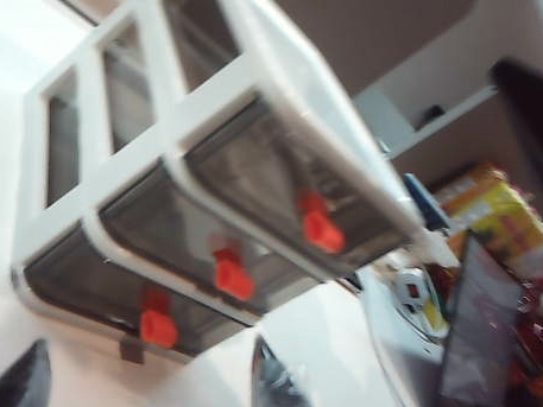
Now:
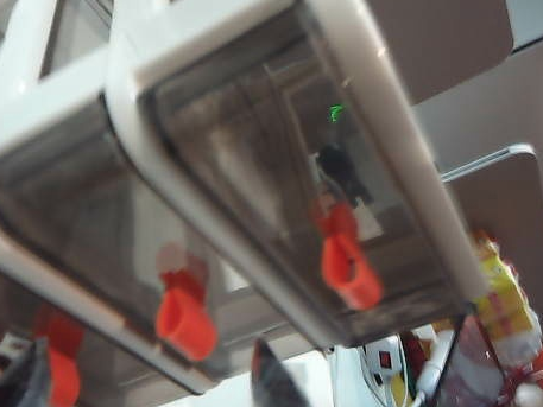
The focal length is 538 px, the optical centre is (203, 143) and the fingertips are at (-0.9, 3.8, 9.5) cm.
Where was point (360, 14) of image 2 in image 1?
[290, 96]
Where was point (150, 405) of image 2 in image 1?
[220, 340]
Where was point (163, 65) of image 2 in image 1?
[193, 137]
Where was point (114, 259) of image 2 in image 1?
[182, 248]
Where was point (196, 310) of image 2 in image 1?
[238, 271]
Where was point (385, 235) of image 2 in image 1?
[344, 207]
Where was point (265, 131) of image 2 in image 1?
[259, 161]
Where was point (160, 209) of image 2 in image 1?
[204, 216]
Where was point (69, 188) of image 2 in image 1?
[151, 212]
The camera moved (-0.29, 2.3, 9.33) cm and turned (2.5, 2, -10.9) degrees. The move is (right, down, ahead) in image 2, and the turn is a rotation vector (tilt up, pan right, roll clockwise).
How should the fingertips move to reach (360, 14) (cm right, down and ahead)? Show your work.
In image 1: (290, 96)
Lens distortion: small
Without the rotation = (290, 96) rotated by (-2.5, -2, 10.9) degrees = (276, 135)
Shift in y = 135 - 14 = 121 px
Pixels from centre = 135 - 143 = -8 px
Depth = (focal length * move down - pixels from centre * move ahead) / shift = (538 * 2.3 - (-8) * 9.33) / 121 = (1237.4 - (-74.64)) / 121 = 1312.04 / 121 = 10.8 cm
Right of the camera = (x - centre x) * depth / focal length = (360 - 203) * 10.8 / 538 = 3.2 cm
Down from the camera = (y - centre y) * depth / focal length = (14 - 143) * 10.8 / 538 = -2.6 cm
From the fingertips = (right, down, depth) - fingertips = (3.2, -2.6, 10.8) - (-0.9, 3.8, 9.5) = (4.1, -6.4, 1.3) cm
Between the fingers? no
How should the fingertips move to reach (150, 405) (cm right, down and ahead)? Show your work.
In image 1: (220, 340)
Lens distortion: small
Without the rotation = (220, 340) rotated by (-2.5, -2, 10.9) degrees = (161, 365)
Shift in y = 365 - 405 = -40 px
Pixels from centre = 365 - 143 = 222 px
Depth = (focal length * move down - pixels from centre * move ahead) / shift = (538 * 2.3 - 222 * 9.33) / (-40) = (1237.4 - 2071.26) / (-40) = -833.86 / (-40) = 20.8 cm
Right of the camera = (x - centre x) * depth / focal length = (150 - 203) * 20.8 / 538 = -2.0 cm
Down from the camera = (y - centre y) * depth / focal length = (405 - 143) * 20.8 / 538 = 10.1 cm
From the fingertips = (right, down, depth) - fingertips = (-2.0, 10.1, 20.8) - (-0.9, 3.8, 9.5) = (-1.1, 6.3, 11.3) cm
Between the fingers? no
